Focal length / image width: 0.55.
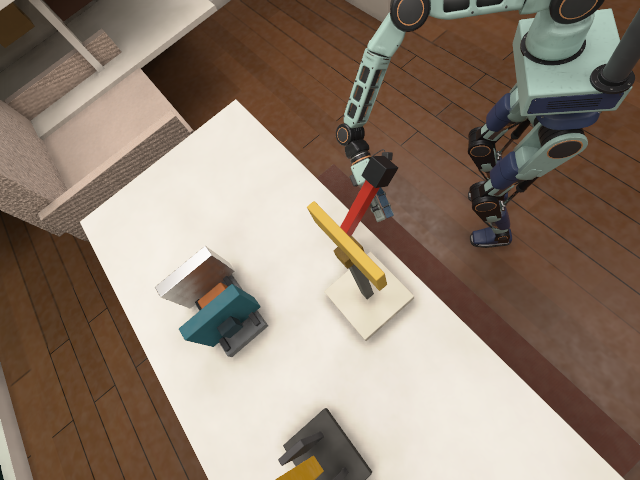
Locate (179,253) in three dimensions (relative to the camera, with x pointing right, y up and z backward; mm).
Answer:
(-484, -46, -1252)

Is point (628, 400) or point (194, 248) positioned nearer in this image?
point (194, 248)

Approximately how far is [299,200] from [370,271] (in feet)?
2.133

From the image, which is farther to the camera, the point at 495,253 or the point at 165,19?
the point at 165,19

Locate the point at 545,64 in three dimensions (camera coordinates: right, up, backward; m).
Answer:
(0.574, 0.447, -0.926)

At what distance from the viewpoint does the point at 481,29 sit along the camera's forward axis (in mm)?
2354

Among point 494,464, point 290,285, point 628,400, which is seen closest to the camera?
point 494,464

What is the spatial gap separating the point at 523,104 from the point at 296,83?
74.55 inches

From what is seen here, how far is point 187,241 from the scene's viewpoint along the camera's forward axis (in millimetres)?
1264

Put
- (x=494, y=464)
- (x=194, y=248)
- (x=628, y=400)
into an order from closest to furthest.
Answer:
(x=494, y=464) → (x=194, y=248) → (x=628, y=400)

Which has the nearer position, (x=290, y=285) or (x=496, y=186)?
(x=290, y=285)

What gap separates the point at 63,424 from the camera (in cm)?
197.0

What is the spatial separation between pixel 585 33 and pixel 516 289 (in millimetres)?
1152

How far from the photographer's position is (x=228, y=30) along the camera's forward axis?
2948 mm

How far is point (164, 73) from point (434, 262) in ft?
8.451

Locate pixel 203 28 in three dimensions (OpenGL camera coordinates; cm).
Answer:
(-97.1, 176.3, -303.4)

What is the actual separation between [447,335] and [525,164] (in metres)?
0.622

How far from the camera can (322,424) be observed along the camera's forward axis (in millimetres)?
918

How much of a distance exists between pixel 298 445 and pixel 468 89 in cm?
218.7

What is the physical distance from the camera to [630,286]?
1.608 meters

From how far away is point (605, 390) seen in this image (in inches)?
58.52

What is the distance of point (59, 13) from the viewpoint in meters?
2.129

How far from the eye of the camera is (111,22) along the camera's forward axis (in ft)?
7.573
